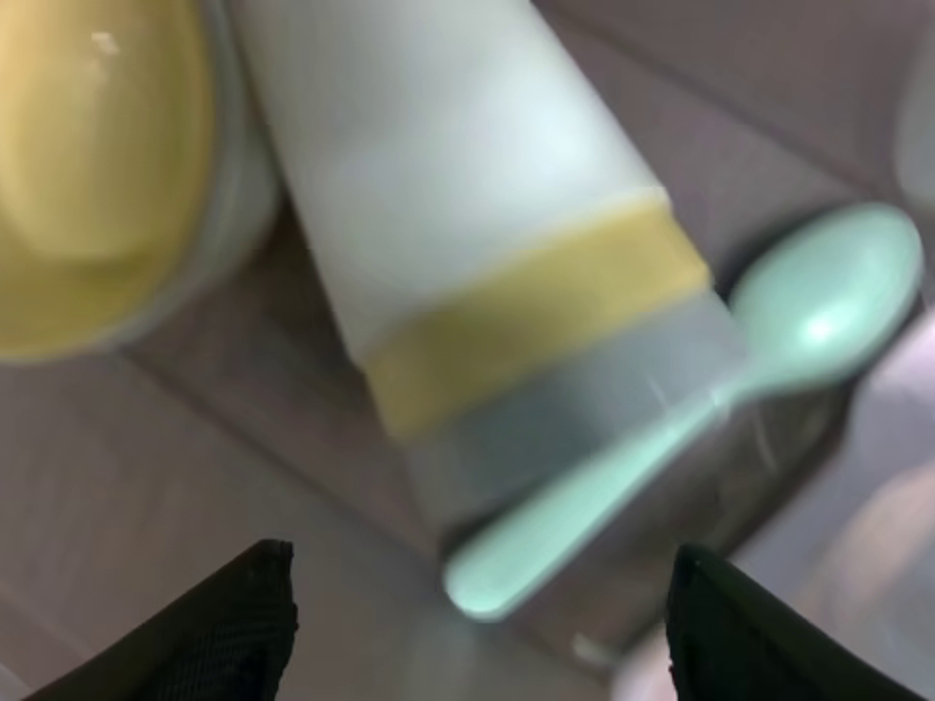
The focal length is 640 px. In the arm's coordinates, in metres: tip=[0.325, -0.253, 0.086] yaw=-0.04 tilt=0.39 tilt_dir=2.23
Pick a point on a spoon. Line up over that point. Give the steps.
Spoon: at (822, 298)
Spot straight below the gripper: (548, 416)
Gap right in the picture ≈ 0.069 m
Gap up in the picture ≈ 0.038 m
Picture right, in the arm's axes = (cos(yaw), sin(yaw)) = (cos(-0.04), sin(-0.04)) = (0.999, -0.040)
Picture up, in the arm's axes = (-sin(yaw), cos(yaw)) = (0.040, 0.999)
Move = gap right × picture right + gap up × picture up = 0.069 × (0.999, -0.040) + 0.038 × (0.040, 0.999) = (0.070, 0.035) m
Target = tip + move = (0.325, -0.253) + (0.070, 0.035) = (0.395, -0.218) m
Length of the move = √(0.070² + 0.035²) = 0.078 m
Lined up already (within 0.02 m)? 0.078 ≥ 0.02, so no
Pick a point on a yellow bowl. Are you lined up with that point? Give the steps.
Yellow bowl: at (30, 104)
Spot straight below the gripper: (548, 416)
Gap right in the picture ≈ -0.145 m
Gap up in the picture ≈ 0.087 m
Picture right, in the arm's axes = (cos(yaw), sin(yaw)) = (cos(-0.04), sin(-0.04)) = (0.999, -0.040)
Picture up, in the arm's axes = (-sin(yaw), cos(yaw)) = (0.040, 0.999)
Move = gap right × picture right + gap up × picture up = -0.145 × (0.999, -0.040) + 0.087 × (0.040, 0.999) = (-0.141, 0.093) m
Target = tip + move = (0.325, -0.253) + (-0.141, 0.093) = (0.184, -0.160) m
Length of the move = √((-0.141)² + 0.093²) = 0.169 m
Lined up (within 0.02 m)? 0.169 ≥ 0.02, so no
